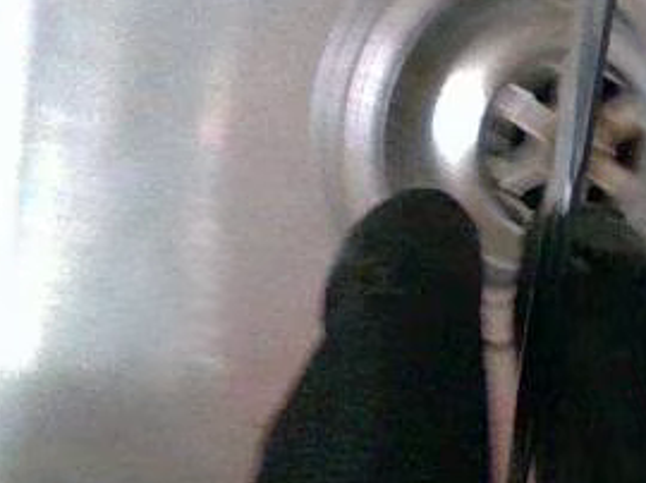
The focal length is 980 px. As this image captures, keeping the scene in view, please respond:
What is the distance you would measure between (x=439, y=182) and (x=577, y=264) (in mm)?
179

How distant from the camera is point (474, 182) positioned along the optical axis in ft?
0.831

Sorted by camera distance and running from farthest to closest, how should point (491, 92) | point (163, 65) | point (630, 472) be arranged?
point (163, 65) > point (491, 92) > point (630, 472)

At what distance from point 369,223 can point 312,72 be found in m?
0.179

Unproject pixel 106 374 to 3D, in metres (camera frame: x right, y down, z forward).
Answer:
(-0.063, 0.039, 0.297)

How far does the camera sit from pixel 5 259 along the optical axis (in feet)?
1.046

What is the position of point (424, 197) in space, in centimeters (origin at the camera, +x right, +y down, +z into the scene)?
(1.0, -0.4, 9.1)

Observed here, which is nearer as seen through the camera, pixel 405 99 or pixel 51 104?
pixel 405 99

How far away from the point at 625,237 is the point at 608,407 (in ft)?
0.074

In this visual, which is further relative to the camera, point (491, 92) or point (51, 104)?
point (51, 104)

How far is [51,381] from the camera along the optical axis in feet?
1.013

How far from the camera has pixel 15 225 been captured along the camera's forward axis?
1.045ft

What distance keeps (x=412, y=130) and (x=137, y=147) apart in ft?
0.284

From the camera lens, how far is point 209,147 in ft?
0.917

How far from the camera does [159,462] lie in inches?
11.18

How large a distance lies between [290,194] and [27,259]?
10.0 centimetres

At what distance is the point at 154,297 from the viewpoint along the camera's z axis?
28.8 cm

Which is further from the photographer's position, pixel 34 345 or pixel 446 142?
pixel 34 345

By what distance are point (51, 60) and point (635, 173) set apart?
0.624 ft

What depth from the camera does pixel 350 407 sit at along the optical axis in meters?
0.067

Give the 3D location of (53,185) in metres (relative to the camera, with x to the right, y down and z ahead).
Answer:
(-0.084, -0.018, 0.313)

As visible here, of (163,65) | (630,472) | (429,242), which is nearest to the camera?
(630,472)

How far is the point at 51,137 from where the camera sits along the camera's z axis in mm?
314
